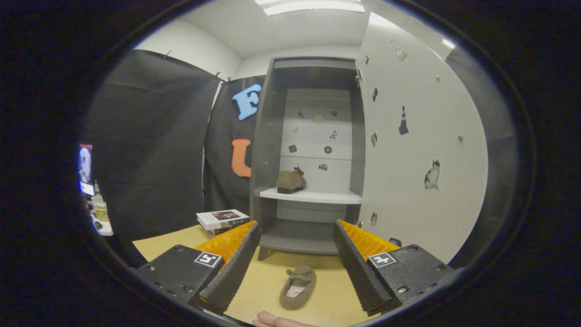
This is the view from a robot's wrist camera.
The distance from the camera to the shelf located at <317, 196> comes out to 48.2 cm.
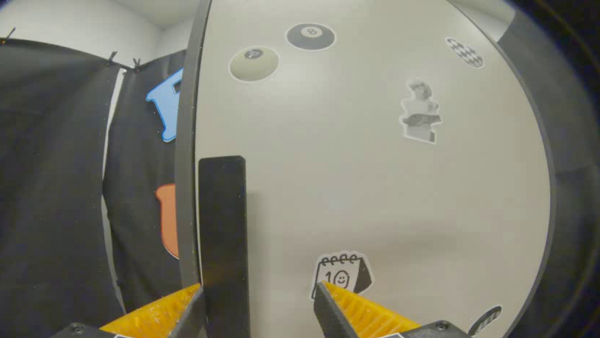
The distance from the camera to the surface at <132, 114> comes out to 80.9 cm.
